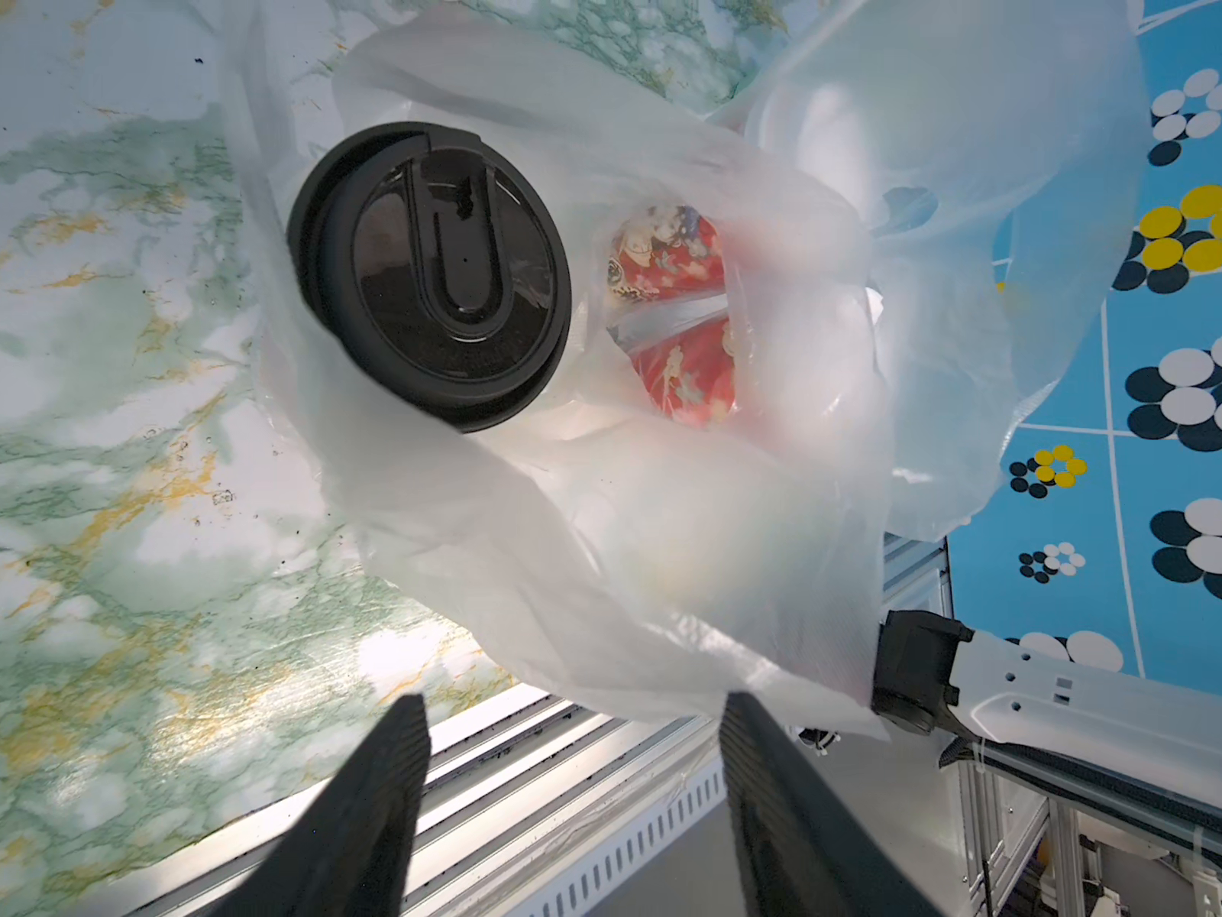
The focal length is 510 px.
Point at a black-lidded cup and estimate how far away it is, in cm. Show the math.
Position in the image: (432, 274)
Endpoints: (344, 350), (532, 188)
Size in pixels = sqrt((532 - 344)**2 + (350 - 188)**2) = 248 px
Physical size ~ 7.9 cm
Distance from the camera = focal length * physical size / size in pixels = 510 * 7.9 / 248 = 16.2 cm
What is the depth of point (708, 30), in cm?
47.7
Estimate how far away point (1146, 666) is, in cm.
56.8
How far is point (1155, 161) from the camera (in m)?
0.512
